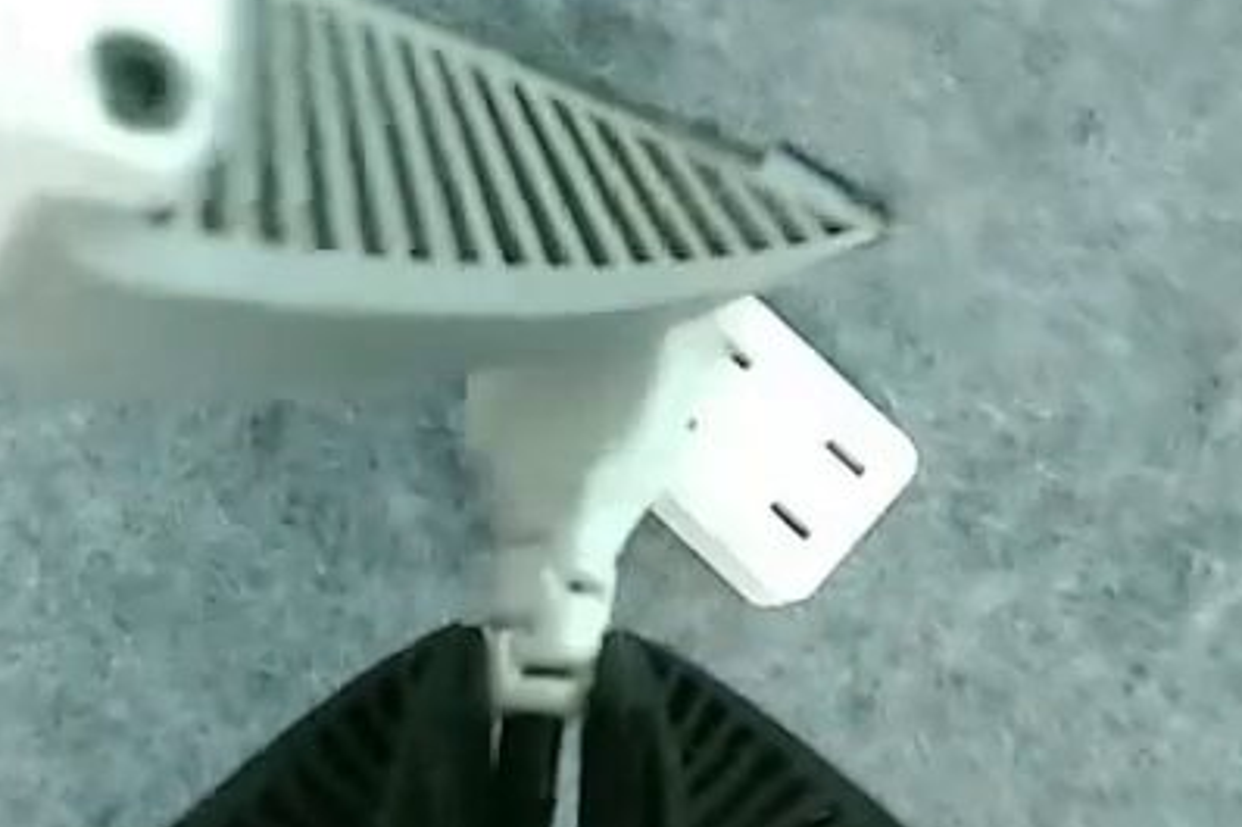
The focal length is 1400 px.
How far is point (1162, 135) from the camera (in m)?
0.231
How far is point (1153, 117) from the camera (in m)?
0.232
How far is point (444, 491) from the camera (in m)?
0.206
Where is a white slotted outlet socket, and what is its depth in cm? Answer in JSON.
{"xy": [797, 463], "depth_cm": 19.2}
